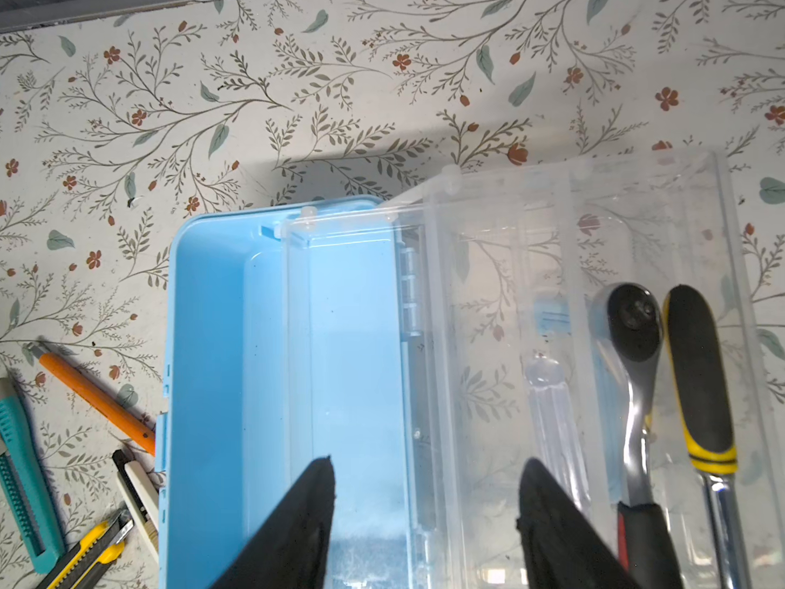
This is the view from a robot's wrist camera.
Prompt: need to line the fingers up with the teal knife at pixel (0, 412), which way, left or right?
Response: Left for the teal knife at pixel (0, 412).

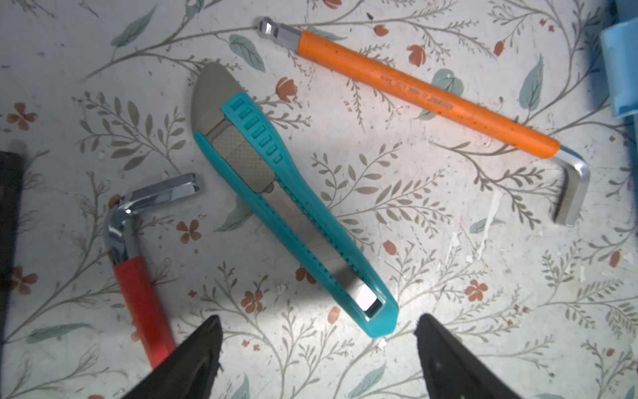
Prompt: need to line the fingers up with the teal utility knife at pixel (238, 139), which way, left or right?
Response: Left for the teal utility knife at pixel (238, 139).

